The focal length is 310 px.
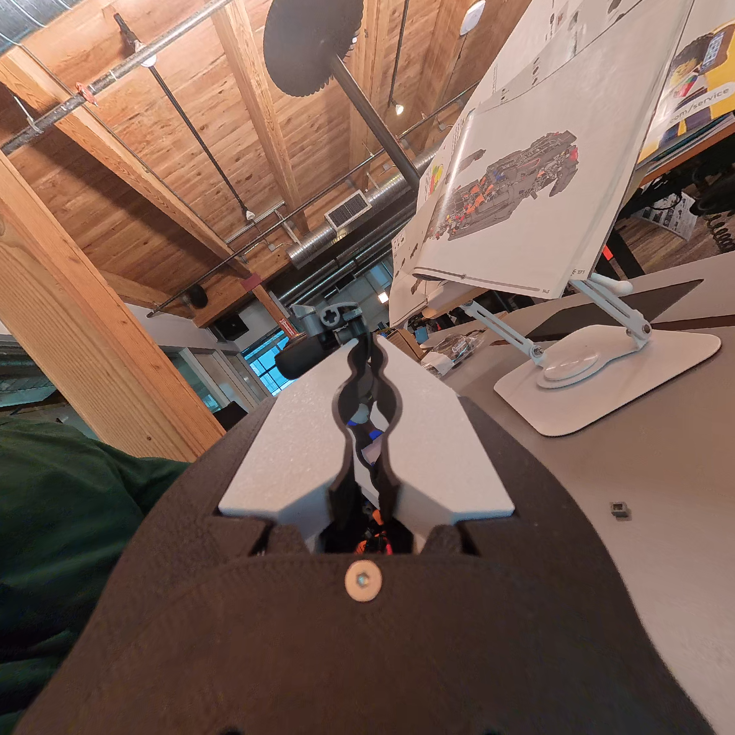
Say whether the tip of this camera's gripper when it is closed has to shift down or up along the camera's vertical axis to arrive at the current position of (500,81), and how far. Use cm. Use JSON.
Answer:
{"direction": "up", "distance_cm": 32.8}

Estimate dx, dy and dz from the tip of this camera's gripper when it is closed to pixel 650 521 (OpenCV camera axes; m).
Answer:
(0.165, 0.105, 0.027)

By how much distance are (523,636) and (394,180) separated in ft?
18.42

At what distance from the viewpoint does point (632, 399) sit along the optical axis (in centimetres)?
27.0

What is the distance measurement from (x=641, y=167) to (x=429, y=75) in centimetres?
550.2

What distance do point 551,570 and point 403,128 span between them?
6.21m

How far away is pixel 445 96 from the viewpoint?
4.66 m

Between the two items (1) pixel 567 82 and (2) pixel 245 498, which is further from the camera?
(1) pixel 567 82

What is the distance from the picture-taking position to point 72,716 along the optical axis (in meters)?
0.04

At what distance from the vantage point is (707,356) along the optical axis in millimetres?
258

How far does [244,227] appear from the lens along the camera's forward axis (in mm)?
4640

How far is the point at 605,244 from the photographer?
8.00 inches

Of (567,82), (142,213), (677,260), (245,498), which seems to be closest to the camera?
(245,498)

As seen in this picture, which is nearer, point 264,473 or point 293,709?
point 293,709

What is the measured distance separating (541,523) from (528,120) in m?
0.37

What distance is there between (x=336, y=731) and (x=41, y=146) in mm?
3600

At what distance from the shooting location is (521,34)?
0.34 meters

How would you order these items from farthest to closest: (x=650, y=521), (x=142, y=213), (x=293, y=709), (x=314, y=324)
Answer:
(x=142, y=213) > (x=650, y=521) > (x=314, y=324) > (x=293, y=709)

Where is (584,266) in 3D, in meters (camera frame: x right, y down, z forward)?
(0.147, -0.068, 0.209)

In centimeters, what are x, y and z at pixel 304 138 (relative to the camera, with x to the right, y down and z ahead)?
(-77.7, -284.1, 383.0)

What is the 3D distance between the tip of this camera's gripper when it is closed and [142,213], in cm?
423.8

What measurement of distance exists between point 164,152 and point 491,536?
391.2cm

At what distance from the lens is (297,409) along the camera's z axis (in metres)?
0.09

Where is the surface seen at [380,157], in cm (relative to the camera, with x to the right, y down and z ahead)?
(21.3, -339.3, 498.2)

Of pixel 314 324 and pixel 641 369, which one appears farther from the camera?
pixel 641 369

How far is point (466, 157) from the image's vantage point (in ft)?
1.14

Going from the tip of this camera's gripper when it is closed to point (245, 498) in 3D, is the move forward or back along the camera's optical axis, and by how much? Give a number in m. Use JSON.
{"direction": "back", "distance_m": 0.087}
